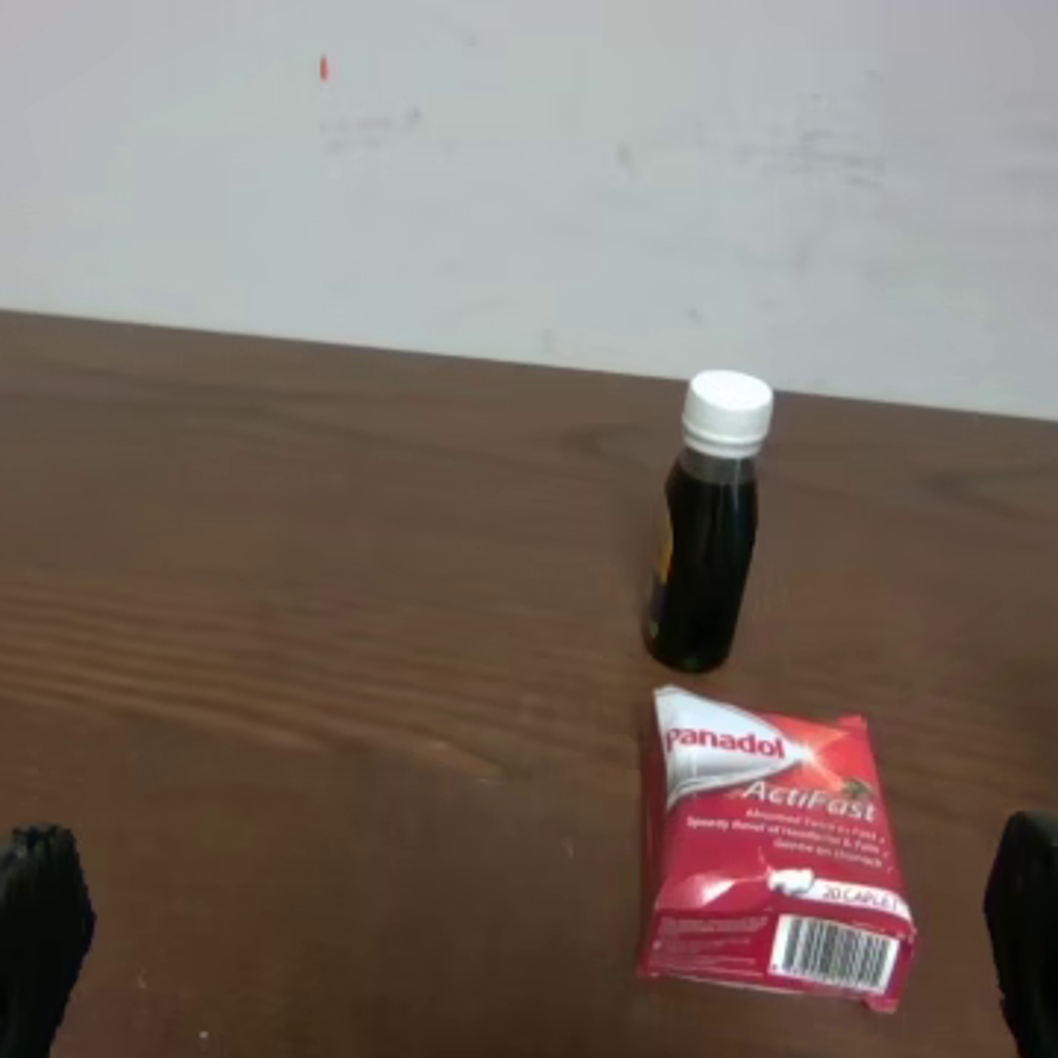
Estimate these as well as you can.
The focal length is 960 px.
Measured from the camera, the bottle at <700, 574> is 13.6 inches away.
Width-wise, the white cap at <727, 401> comes in at 1.1 inches.
The real-world width of the bottle at <700, 574> is close to 1.2 inches.
